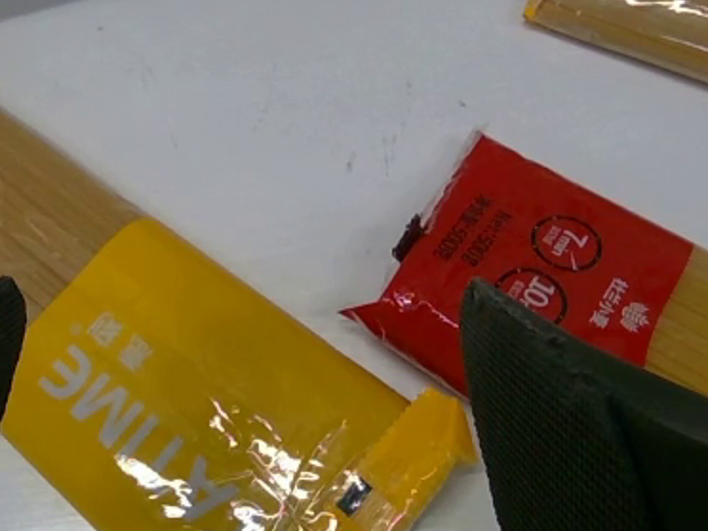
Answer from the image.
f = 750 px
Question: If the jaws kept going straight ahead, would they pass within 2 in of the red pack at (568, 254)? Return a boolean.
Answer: false

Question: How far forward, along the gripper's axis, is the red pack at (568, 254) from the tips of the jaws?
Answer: 49 mm

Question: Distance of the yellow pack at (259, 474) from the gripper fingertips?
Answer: 79 mm

